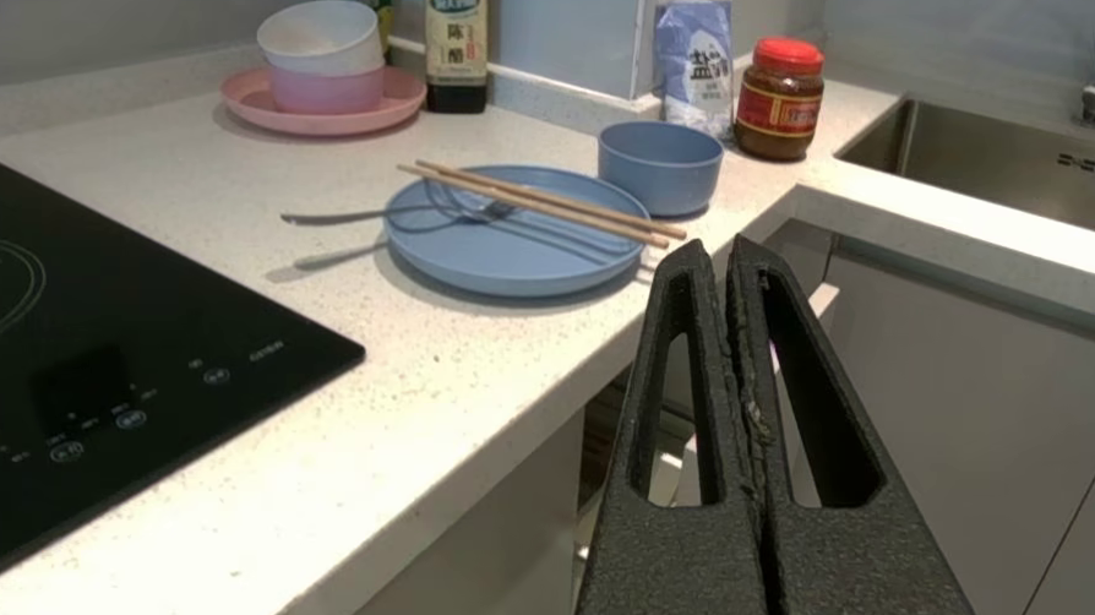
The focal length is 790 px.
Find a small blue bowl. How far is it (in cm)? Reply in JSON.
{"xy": [660, 166], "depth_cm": 67.2}
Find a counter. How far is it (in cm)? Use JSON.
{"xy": [453, 384], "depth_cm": 46.9}
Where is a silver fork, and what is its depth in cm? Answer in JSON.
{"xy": [380, 213], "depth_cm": 58.0}
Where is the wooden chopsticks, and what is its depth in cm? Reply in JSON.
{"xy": [545, 202], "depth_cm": 63.5}
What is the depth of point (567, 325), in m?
0.54
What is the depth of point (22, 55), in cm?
70.5
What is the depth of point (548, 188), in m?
0.70
